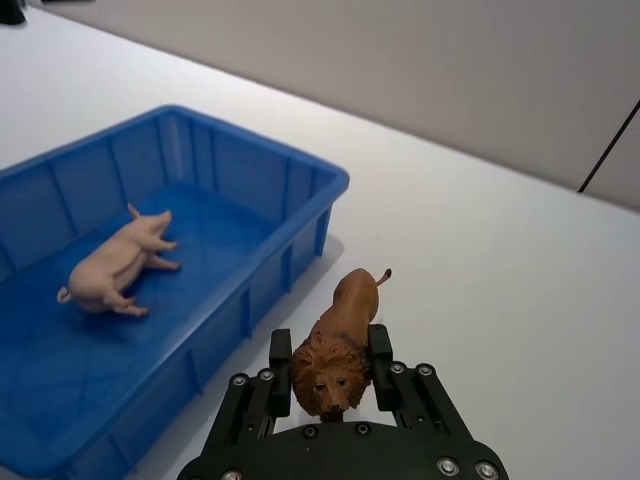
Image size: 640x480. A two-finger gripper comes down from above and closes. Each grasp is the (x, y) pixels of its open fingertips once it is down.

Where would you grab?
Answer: [[71, 266], [167, 288]]

